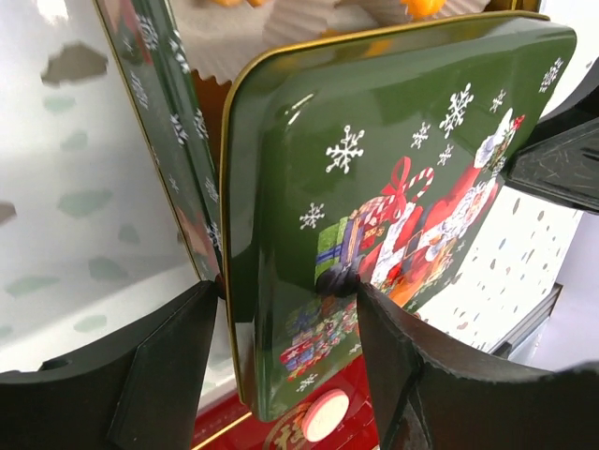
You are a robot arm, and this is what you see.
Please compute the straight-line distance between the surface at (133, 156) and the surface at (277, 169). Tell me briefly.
Estimated: 0.072 m.
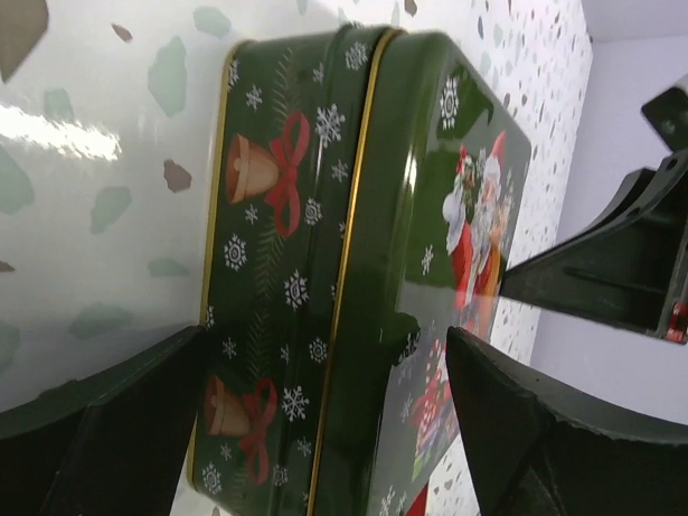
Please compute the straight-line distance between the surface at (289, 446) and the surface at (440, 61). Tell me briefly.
Estimated: 0.113 m.
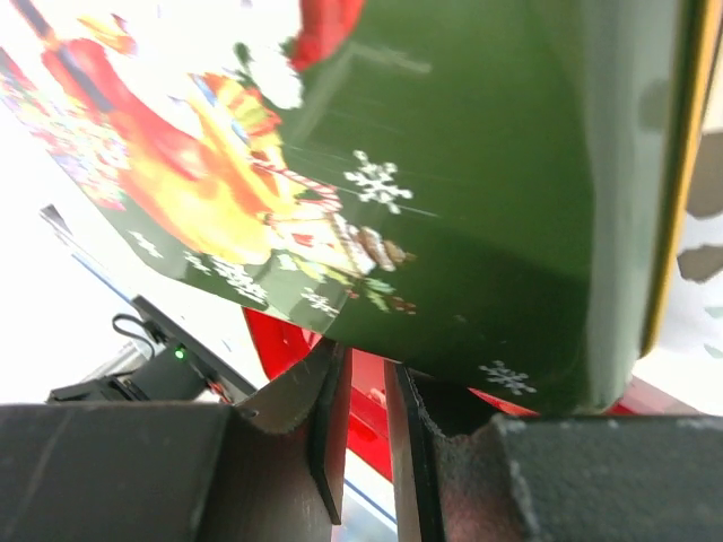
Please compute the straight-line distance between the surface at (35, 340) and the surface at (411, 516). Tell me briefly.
Estimated: 0.746 m.
